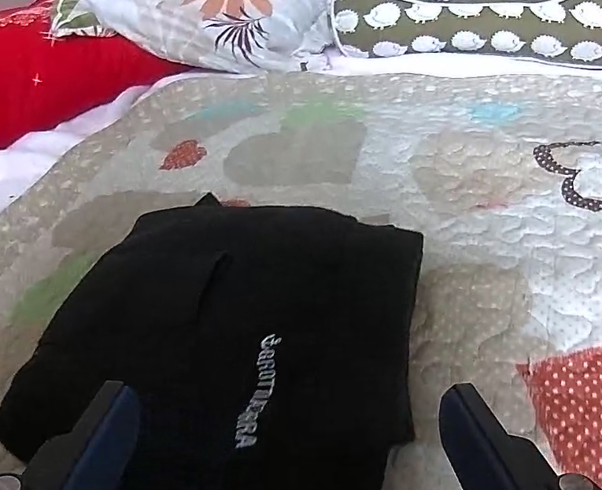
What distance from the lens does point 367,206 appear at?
1.149ft

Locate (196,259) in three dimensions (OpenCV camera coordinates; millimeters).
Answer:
(-55, 8, 253)

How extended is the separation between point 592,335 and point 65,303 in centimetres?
28.5

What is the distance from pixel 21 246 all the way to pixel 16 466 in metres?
0.252

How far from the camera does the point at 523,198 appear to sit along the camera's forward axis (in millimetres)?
316

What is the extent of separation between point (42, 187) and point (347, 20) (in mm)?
424

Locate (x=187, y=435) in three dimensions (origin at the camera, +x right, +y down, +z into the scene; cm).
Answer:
(-4.5, 7.6, 18.1)

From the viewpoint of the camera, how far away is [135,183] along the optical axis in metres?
0.451

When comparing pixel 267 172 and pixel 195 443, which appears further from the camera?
pixel 267 172

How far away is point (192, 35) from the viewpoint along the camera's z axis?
24.11 inches

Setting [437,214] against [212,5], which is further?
[212,5]

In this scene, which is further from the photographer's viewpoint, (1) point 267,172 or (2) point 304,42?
(2) point 304,42

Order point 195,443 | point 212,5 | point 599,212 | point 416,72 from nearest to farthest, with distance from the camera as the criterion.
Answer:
point 195,443, point 599,212, point 416,72, point 212,5

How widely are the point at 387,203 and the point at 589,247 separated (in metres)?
0.147

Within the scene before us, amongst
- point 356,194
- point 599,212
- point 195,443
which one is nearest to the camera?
point 195,443

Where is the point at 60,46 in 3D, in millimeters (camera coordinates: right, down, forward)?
(-369, -310, 640)

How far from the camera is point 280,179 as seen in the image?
1.322 ft

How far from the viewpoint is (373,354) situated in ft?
0.671

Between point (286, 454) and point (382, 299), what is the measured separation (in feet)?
0.285

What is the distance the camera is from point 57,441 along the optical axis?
0.086 m

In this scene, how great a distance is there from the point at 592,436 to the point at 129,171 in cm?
45.2

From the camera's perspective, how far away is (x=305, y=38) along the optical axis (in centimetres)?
67.5

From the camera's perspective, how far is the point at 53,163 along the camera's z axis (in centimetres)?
53.8
